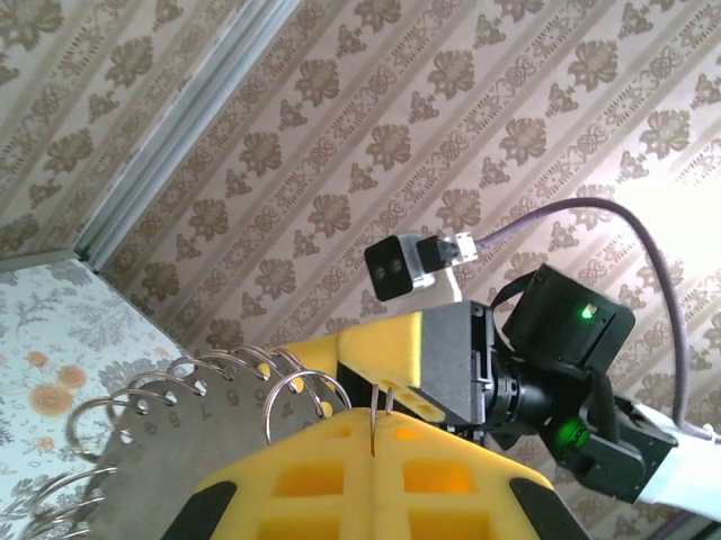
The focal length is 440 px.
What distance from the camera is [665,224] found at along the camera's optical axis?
2.078 feet

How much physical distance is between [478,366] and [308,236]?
1.644 feet

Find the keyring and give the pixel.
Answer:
[77, 425]

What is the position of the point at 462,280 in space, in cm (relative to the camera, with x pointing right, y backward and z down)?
(15.1, -67.5, 1.5)

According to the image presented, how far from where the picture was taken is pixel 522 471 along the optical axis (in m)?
0.065

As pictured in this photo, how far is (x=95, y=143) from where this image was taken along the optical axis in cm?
55.8

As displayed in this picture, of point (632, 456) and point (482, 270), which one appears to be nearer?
point (632, 456)

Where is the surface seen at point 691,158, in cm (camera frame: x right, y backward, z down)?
(46.3, -61.5, -16.0)

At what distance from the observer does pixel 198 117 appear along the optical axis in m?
0.654

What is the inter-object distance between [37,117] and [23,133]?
0.022m

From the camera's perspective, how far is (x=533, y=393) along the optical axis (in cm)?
28.3

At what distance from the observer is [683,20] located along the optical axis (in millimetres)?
586

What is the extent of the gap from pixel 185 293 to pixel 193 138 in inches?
9.72

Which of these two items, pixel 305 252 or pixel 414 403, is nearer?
pixel 414 403

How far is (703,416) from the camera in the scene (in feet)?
2.223

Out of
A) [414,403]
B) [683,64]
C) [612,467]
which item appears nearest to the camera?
[414,403]

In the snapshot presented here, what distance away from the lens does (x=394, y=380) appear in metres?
0.183

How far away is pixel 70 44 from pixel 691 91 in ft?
2.491
